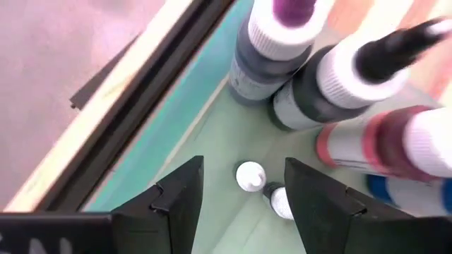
[request] To separate the white cap at x=427, y=135 from the gripper, is it good advice to move the white cap at x=427, y=135 toward the camera image's left?
[reply] no
[request] In a 1x2 grid whose cells are indexed by decreasing x, which cell contains the bottle at x=354, y=74, column 0 or column 1?
[reply] column 0
[request] From the camera, which is not to the left of the other, the bottle at x=354, y=74 or the white cap at x=427, y=135?
[reply] the white cap
[request] Suppose you tipped the photo onto its side so its top edge faced right. Which of the white cap at x=427, y=135 or the bottle at x=354, y=74 would sit nearer the left edge?
[reply] the white cap
